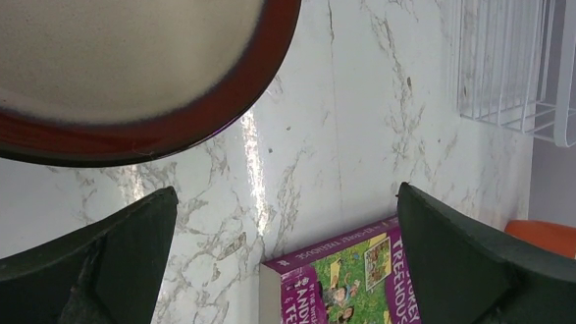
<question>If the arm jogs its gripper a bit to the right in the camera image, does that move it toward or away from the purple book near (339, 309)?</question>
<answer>Toward</answer>
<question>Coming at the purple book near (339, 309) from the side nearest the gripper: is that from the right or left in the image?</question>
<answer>Left</answer>
